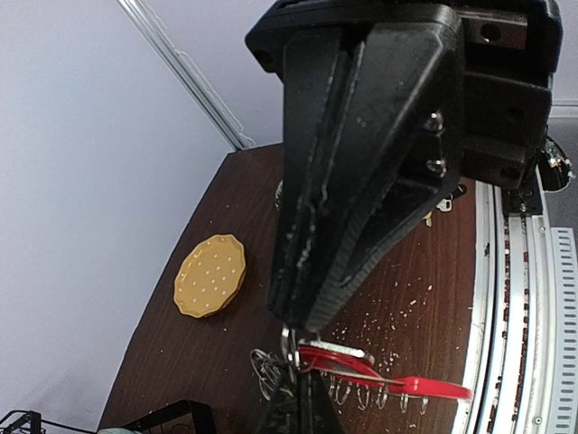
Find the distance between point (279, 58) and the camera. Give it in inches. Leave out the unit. 3.6
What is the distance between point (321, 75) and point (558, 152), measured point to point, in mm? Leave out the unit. 588
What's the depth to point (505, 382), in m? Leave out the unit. 0.285
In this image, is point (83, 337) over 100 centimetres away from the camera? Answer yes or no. No
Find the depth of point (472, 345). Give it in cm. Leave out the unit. 33.4
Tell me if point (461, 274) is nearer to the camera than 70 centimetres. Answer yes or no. Yes
